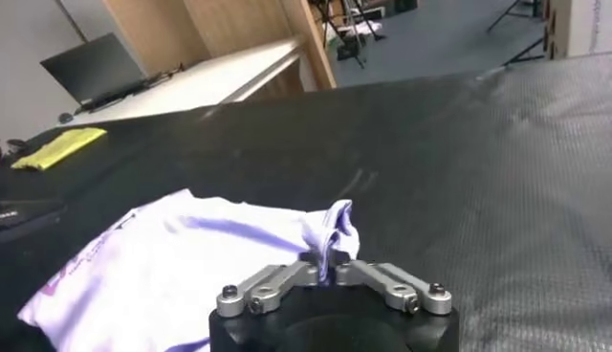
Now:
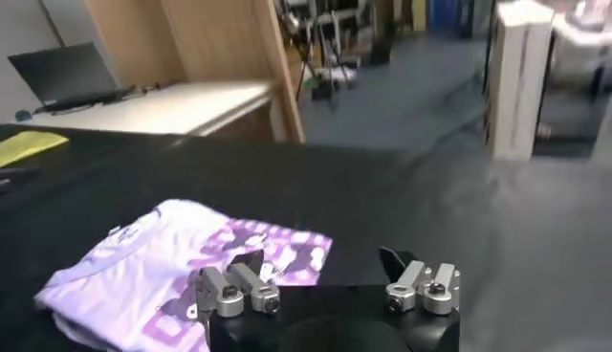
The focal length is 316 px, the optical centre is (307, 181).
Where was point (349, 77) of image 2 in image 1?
[375, 28]
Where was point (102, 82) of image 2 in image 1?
[130, 73]
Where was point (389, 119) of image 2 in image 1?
[426, 64]
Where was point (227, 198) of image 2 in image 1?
[271, 157]
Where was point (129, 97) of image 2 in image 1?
[156, 83]
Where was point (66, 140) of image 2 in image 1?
[104, 132]
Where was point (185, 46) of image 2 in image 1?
[202, 20]
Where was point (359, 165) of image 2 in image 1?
[419, 97]
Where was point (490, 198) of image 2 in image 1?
out of view
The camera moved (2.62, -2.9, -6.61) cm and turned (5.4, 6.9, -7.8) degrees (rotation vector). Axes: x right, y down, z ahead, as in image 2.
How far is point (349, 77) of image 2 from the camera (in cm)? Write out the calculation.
Same point in image 1: (375, 28)
Lens distortion: small
With the camera's turn undone = (375, 28) rotated by (-5.4, -6.9, 7.8) degrees = (351, 73)
Disparity in y = 73 - 77 = -4 px, too small to triangulate
Estimated depth ≈ 458.5 cm
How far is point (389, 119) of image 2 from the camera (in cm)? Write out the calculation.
Same point in image 1: (426, 64)
Lens distortion: small
With the camera's turn undone = (426, 64) rotated by (-5.4, -6.9, 7.8) degrees = (393, 114)
Disparity in y = 114 - 119 = -5 px, too small to triangulate
Estimated depth ≈ 289.4 cm
